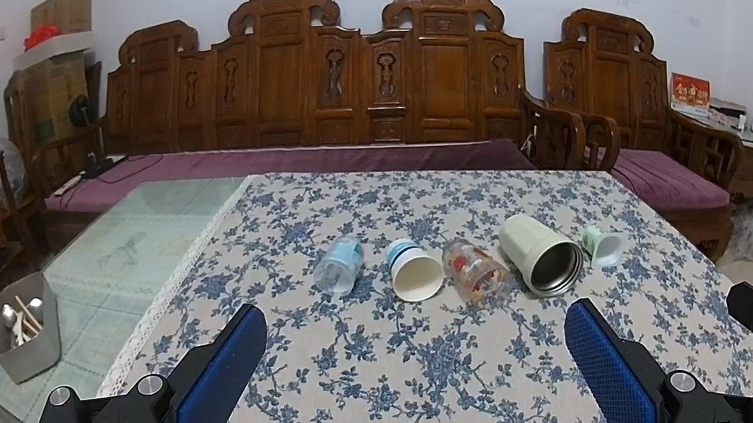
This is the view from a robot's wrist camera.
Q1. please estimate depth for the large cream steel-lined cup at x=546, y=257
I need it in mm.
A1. 508 mm.

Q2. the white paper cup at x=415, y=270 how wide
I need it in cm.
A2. 8.7 cm.

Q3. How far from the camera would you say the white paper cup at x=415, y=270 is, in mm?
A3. 497 mm.

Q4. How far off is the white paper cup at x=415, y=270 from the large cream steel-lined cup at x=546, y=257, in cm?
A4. 18.8 cm.

